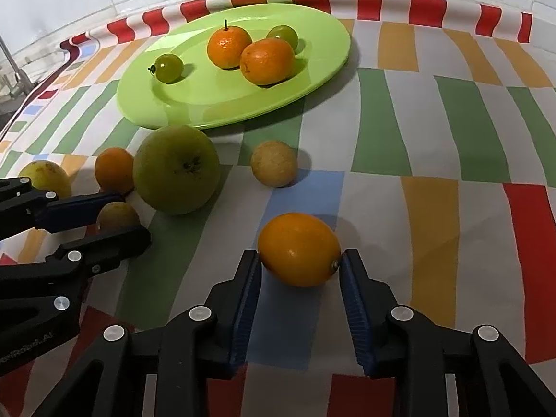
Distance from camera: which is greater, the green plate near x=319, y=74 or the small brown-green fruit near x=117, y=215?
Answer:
The green plate
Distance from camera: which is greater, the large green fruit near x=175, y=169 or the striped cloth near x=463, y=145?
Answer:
The striped cloth
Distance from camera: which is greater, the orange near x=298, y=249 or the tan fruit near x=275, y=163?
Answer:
The tan fruit
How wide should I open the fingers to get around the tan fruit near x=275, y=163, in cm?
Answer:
2.6 centimeters
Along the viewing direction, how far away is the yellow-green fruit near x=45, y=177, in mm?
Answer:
143 millimeters
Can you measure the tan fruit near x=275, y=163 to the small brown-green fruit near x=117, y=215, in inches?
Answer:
3.6 inches
